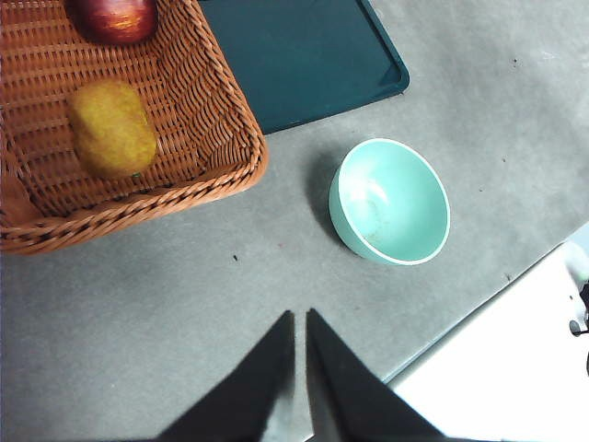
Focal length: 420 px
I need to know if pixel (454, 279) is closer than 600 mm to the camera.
yes
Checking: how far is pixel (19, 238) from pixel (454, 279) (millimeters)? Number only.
387
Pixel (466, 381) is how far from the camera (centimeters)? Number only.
40.8
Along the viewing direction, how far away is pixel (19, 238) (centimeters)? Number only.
23.8
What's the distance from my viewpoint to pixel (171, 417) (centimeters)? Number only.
29.4
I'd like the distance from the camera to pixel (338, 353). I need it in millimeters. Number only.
94
